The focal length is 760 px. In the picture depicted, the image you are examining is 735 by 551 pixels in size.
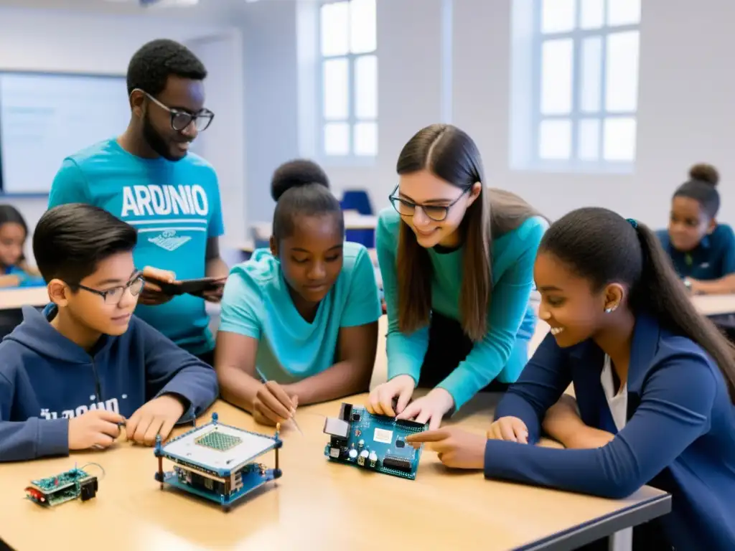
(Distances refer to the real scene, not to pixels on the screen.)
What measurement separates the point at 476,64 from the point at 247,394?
5.32 meters

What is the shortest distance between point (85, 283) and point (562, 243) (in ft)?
3.43

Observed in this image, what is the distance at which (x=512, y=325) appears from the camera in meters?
1.91

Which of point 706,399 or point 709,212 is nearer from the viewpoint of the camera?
point 706,399

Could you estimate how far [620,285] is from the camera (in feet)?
4.98

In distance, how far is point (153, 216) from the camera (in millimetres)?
2146

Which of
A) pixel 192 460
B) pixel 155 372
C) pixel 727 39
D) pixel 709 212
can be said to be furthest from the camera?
pixel 727 39

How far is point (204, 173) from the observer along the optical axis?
2.32m

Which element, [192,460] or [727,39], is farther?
[727,39]

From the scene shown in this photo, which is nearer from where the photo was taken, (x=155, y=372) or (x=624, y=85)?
(x=155, y=372)

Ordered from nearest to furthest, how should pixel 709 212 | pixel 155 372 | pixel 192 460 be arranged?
pixel 192 460, pixel 155 372, pixel 709 212

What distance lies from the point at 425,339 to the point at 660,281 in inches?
26.5

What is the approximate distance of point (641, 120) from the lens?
5.43 meters

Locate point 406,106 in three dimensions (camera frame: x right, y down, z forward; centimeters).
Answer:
(38, -164, 734)

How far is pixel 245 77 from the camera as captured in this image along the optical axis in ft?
30.0

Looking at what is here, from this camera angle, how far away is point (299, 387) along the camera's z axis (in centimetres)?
189

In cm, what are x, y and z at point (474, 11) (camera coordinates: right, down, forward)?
(92, -226, 648)

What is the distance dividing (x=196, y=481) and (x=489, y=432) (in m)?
0.65

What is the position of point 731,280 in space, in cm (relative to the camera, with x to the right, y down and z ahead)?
(179, 3, 371)

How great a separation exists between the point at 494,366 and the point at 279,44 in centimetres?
754

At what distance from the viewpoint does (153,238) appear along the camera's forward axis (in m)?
2.16

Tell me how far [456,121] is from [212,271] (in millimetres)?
4881

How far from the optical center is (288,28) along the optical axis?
28.1 ft
